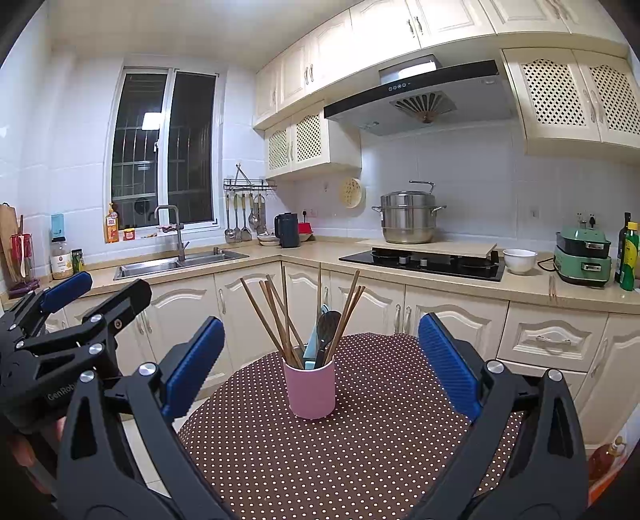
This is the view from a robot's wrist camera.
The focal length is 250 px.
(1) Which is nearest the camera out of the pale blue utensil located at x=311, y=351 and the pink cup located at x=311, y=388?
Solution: The pink cup.
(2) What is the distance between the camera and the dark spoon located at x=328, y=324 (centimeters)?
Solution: 33.3 cm.
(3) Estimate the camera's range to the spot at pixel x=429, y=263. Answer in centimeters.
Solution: 87.2 cm.
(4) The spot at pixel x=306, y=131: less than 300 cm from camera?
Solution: Yes.
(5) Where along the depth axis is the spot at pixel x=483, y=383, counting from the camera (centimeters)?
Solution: 6.2 cm.
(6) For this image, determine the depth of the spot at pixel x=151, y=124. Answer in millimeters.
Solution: 1303 mm.
